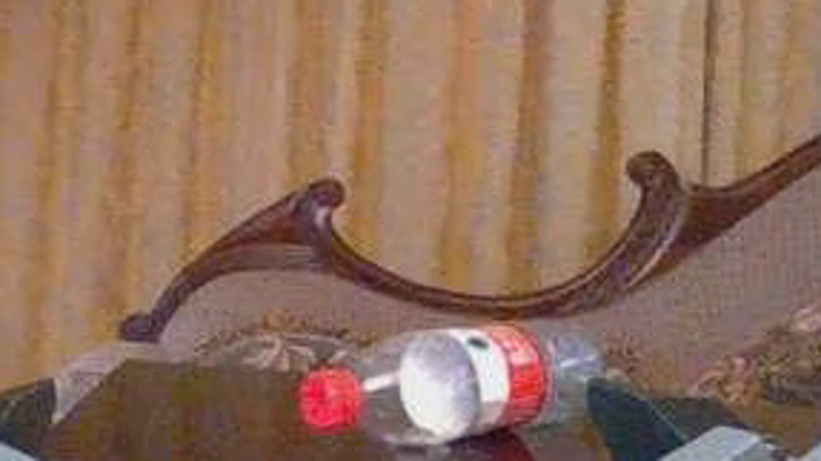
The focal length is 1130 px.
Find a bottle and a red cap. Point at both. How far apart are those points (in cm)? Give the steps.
Bottle: at (439, 385), depth ~ 63.8 cm
Red cap: at (330, 390), depth ~ 58.8 cm
Gap across the image ~ 6.5 cm
Depth gap = 63.8 - 58.8 = 5.0 cm
Total distance = sqrt(gap across the image**2 + depth gap**2) = sqrt(6.5**2 + 5.0**2) = 8.2 cm
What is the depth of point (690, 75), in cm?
241.1
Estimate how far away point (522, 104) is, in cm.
248.2
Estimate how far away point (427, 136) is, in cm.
247.4
